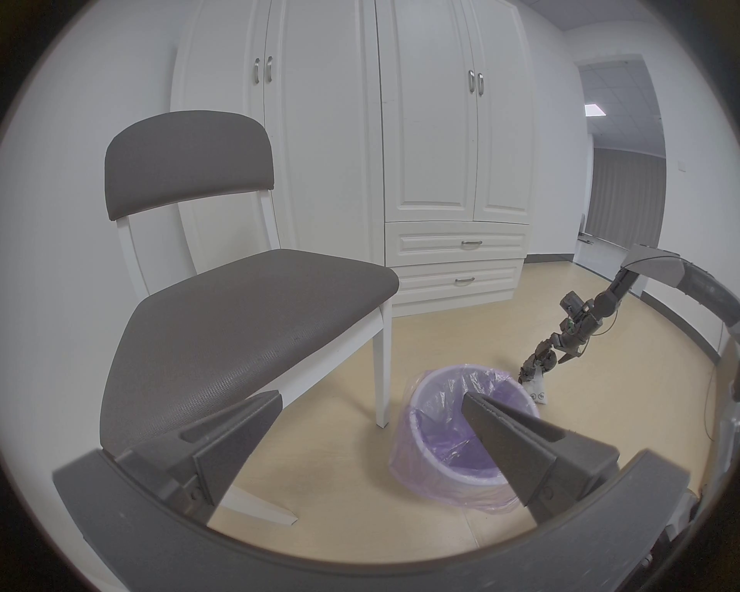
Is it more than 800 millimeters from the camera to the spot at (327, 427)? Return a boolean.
False

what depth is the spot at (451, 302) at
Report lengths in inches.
38.3 inches.

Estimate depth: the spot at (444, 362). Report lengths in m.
0.687 meters.

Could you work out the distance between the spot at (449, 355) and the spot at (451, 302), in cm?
34.7 centimeters.

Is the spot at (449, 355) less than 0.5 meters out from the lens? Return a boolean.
False

